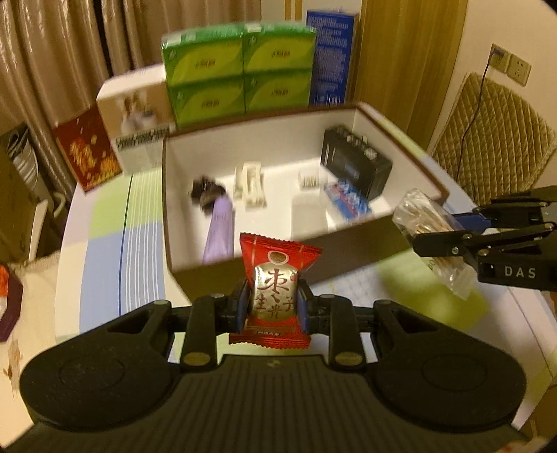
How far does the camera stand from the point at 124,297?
0.988 ft

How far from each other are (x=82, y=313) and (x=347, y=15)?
649mm

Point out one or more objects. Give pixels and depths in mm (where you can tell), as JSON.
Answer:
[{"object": "red box", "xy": [87, 149], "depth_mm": 365}, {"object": "padded chair", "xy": [494, 139]}, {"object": "bag", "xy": [422, 223]}, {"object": "open box", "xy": [243, 264]}]

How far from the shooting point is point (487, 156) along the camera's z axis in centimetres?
63.7

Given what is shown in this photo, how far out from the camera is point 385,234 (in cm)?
28.2

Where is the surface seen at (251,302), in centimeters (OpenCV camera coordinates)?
(-1.2, 4.2, 13.3)

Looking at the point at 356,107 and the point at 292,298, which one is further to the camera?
the point at 356,107

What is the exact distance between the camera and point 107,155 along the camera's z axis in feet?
1.332

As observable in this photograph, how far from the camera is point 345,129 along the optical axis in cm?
41.4

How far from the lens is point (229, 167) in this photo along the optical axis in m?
0.428

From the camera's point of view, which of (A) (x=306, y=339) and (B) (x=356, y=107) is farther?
(B) (x=356, y=107)

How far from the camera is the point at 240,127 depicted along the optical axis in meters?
0.378

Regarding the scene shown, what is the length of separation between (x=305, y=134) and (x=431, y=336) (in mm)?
410

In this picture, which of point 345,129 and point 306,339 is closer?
point 306,339

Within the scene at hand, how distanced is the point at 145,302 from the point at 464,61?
1151 millimetres

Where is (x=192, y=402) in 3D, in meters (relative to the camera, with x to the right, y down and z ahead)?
(-0.018, 0.038, 0.044)

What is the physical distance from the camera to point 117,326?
0.071 m

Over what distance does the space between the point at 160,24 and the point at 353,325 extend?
160.9cm
